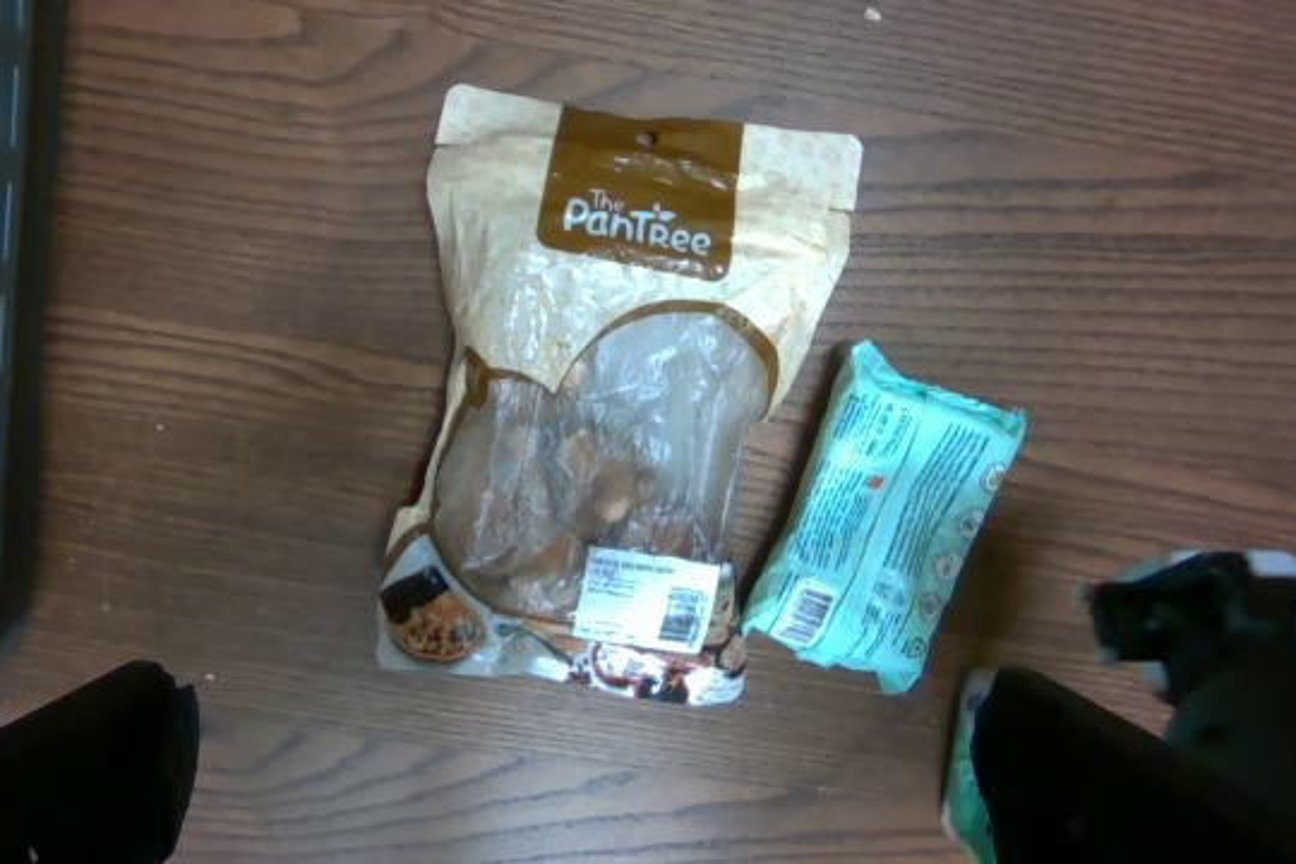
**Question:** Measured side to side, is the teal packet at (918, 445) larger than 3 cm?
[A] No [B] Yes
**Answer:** [B] Yes

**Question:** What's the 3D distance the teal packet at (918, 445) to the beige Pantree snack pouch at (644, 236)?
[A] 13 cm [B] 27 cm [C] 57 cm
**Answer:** [A] 13 cm

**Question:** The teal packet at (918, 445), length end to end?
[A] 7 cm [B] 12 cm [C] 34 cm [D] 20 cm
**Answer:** [B] 12 cm

